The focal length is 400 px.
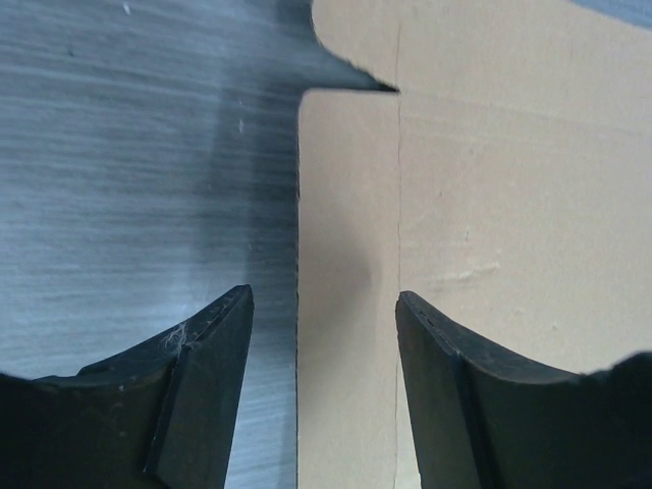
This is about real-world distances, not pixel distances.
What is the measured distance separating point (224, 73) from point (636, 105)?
25.8 cm

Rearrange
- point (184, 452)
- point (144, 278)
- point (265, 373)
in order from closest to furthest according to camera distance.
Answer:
point (184, 452) < point (144, 278) < point (265, 373)

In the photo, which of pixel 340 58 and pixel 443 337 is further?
pixel 340 58

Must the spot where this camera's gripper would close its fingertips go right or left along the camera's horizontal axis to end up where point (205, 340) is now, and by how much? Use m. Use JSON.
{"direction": "left", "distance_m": 0.026}

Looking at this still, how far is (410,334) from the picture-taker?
4.84 inches

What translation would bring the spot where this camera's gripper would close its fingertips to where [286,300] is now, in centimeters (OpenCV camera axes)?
(-1.8, 1.0, 4.9)

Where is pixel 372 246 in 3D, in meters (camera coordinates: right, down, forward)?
(0.022, 0.000, 0.188)

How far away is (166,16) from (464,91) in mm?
140

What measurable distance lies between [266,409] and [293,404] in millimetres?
16

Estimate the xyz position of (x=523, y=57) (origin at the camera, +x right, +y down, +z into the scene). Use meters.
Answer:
(0.104, -0.100, 0.209)

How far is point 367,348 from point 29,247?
14.7 cm

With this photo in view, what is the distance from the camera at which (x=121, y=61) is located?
0.143m

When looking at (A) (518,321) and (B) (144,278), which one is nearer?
(B) (144,278)

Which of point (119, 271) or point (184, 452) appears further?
point (119, 271)

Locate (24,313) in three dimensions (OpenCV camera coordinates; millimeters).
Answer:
(-119, 26, 155)

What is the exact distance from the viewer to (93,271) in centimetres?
16.0

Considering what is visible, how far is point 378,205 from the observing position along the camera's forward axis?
0.615 feet

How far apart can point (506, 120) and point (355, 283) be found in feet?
0.404

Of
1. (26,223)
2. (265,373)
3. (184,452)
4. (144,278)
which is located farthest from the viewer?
(265,373)

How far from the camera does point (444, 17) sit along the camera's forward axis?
18.6cm

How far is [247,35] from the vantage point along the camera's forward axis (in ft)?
0.512

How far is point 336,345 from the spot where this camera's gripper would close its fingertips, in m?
0.048

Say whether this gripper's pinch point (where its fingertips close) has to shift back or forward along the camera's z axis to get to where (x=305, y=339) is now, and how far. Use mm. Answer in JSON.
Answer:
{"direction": "forward", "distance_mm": 33}

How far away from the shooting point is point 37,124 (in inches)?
5.47

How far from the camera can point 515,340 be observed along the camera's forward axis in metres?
0.224

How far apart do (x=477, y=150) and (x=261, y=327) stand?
0.144 metres

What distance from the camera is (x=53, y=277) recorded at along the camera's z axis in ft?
0.509
